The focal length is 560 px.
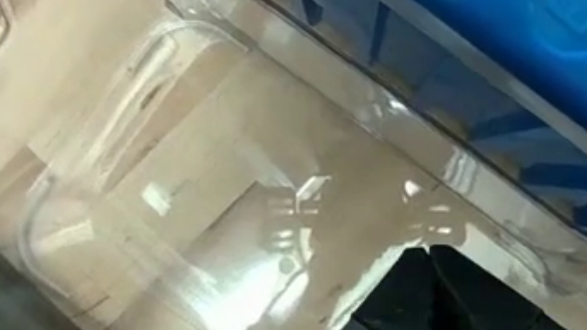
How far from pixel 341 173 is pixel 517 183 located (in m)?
0.084

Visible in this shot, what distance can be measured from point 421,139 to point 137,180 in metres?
0.134

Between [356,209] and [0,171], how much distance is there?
0.540 ft

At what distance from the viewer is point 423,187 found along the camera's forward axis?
257 millimetres

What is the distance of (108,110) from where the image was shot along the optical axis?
0.893ft

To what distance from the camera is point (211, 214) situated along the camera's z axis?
268mm

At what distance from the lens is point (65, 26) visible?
0.895ft

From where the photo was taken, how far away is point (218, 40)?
267mm

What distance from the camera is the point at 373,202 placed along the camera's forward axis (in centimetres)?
25.9

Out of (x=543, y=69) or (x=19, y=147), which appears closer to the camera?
(x=543, y=69)

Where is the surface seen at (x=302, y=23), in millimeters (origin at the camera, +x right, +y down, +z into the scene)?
(5, -62, 247)

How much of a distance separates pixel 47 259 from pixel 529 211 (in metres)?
0.227

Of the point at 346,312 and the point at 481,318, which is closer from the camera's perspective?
the point at 481,318

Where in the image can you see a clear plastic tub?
(173, 156)

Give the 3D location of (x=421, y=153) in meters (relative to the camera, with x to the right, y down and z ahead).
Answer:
(0.061, -0.006, 0.257)

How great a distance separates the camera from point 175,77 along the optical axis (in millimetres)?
269

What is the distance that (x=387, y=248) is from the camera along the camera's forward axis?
25.9cm

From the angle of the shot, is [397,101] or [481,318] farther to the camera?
[397,101]
